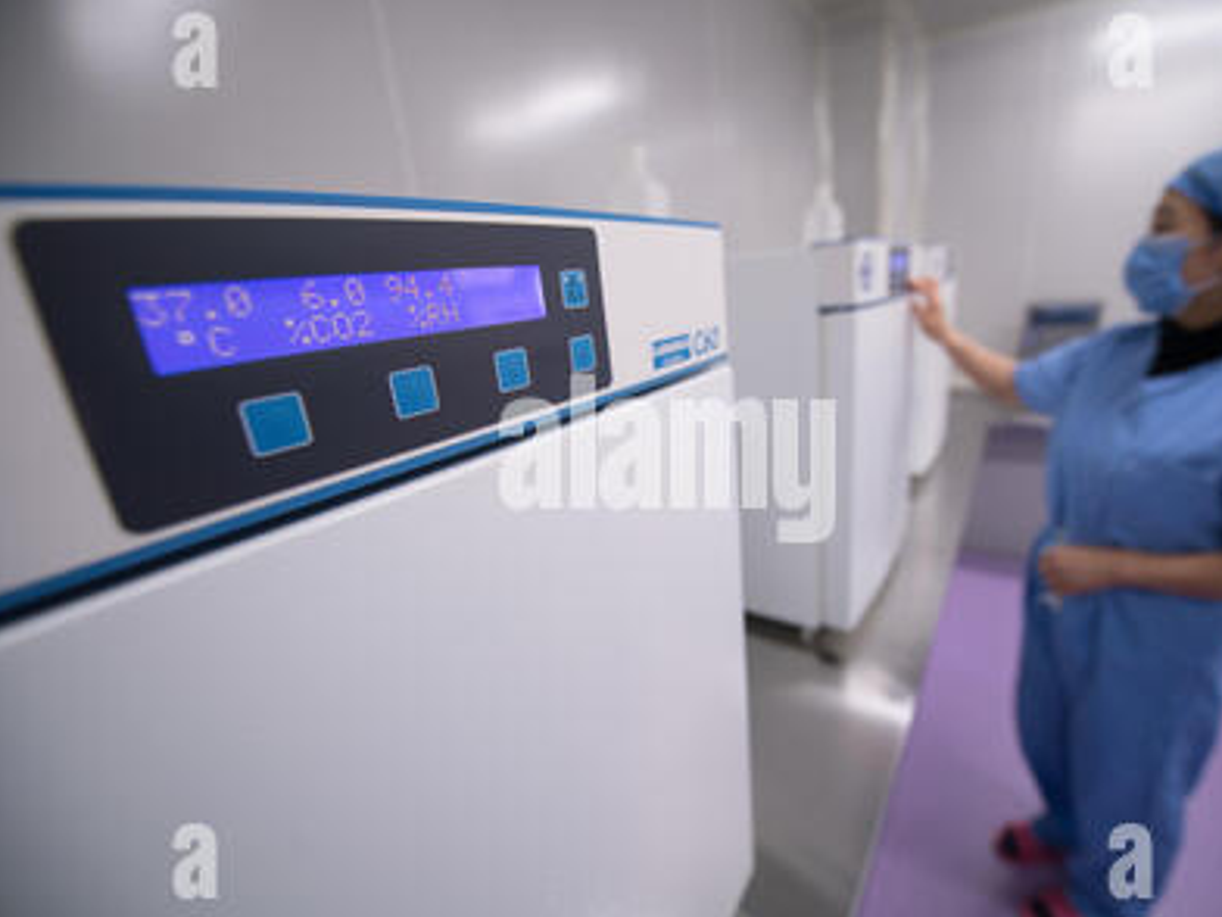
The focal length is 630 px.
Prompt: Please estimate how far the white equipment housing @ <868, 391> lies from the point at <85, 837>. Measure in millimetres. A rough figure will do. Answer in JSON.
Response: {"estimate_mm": 1563}

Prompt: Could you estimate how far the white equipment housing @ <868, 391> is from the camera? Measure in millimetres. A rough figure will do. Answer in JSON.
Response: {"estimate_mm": 1600}

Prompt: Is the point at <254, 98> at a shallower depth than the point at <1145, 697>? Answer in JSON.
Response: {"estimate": true}

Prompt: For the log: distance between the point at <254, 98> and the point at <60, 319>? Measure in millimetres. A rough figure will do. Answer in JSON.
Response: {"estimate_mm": 594}

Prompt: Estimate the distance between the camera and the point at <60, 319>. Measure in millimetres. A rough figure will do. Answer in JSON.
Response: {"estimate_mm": 368}

